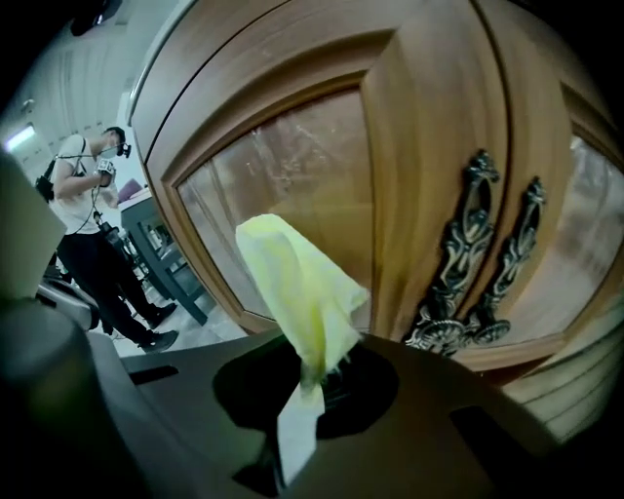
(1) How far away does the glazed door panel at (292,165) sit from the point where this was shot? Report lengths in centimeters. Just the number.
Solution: 5.8
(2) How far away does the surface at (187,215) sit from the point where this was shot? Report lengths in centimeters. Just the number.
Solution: 12.0
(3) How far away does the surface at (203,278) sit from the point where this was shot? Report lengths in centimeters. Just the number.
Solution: 17.9
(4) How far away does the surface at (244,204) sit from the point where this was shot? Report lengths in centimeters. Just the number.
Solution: 8.2
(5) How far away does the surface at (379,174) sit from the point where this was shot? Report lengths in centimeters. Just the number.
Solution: 4.9
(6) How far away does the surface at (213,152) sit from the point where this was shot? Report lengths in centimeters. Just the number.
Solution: 6.8
